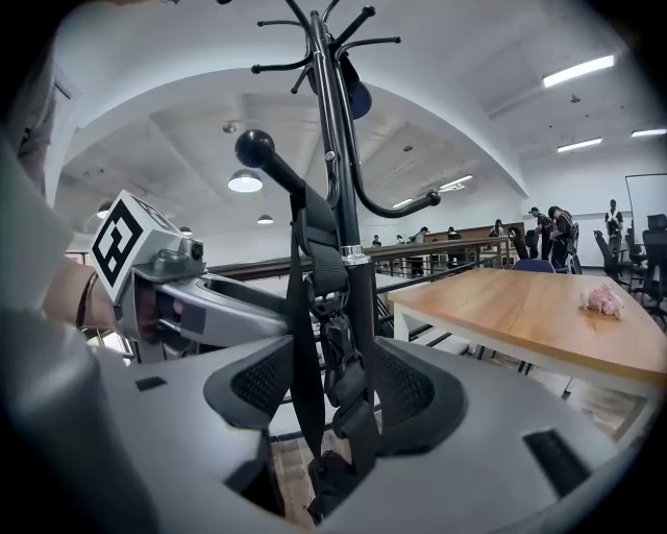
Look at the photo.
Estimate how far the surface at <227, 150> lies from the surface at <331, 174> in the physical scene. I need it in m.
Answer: 3.97
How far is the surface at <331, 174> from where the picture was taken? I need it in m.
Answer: 0.17
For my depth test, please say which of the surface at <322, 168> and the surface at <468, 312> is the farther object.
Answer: surface at <322, 168>
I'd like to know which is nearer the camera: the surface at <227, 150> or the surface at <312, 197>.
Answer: surface at <312, 197>
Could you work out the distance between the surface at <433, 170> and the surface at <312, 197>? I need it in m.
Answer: 5.57
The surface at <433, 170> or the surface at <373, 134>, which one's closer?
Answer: surface at <373, 134>
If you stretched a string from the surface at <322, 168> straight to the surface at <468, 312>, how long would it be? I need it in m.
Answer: 4.62
